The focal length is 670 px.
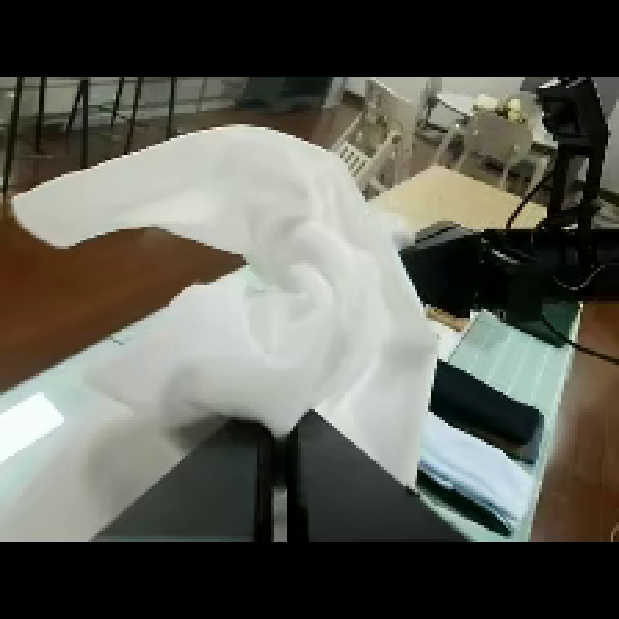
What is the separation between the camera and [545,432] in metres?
1.376

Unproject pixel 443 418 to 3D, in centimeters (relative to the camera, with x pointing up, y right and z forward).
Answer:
(-19.3, 30.3, 129.8)

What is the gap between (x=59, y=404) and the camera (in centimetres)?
101.0

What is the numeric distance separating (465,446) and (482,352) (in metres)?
0.428

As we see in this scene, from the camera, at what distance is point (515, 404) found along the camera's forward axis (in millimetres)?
1373

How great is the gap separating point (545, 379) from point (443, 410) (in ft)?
1.248

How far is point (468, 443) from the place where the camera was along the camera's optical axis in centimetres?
121.0

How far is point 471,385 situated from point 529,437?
0.514ft

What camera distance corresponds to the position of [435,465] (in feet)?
3.694

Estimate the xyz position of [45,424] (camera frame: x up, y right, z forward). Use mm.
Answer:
(-152, -354, 968)

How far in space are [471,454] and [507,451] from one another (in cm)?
11.8

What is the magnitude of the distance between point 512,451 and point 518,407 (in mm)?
133

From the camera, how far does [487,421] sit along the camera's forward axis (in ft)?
4.271

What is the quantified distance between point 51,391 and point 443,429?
2.251 ft

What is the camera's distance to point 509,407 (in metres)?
1.358

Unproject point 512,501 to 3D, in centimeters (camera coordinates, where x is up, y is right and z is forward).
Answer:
(-30.5, 37.7, 111.5)

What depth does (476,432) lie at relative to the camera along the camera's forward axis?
1.288 m

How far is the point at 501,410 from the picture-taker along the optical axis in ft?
4.396
